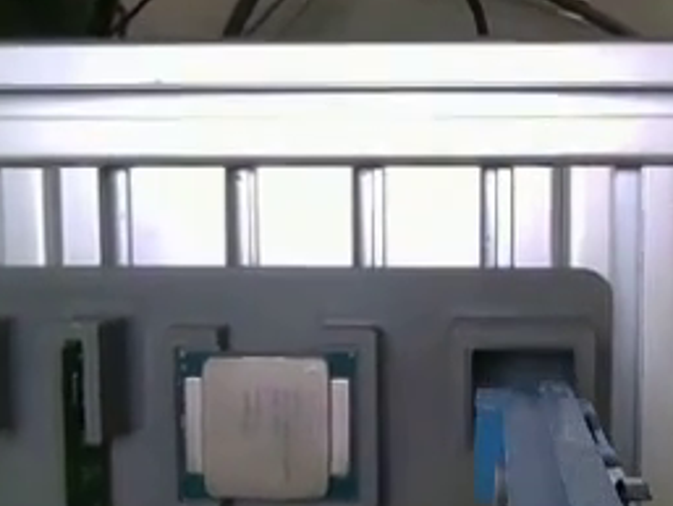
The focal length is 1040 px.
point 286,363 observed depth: 30.7 centimetres
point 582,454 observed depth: 18.8 centimetres
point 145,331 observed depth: 32.1 centimetres
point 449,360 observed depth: 30.5 centimetres
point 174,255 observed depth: 32.9 centimetres
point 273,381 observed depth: 30.6 centimetres
